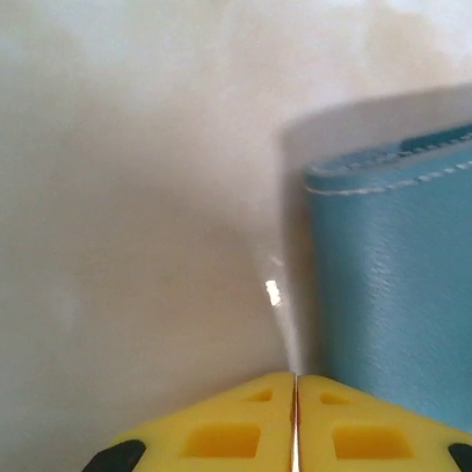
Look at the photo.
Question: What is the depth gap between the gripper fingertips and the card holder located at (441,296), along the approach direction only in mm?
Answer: about 6 mm

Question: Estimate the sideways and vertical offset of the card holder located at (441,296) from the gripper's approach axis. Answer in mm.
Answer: 28 mm to the right, 21 mm up

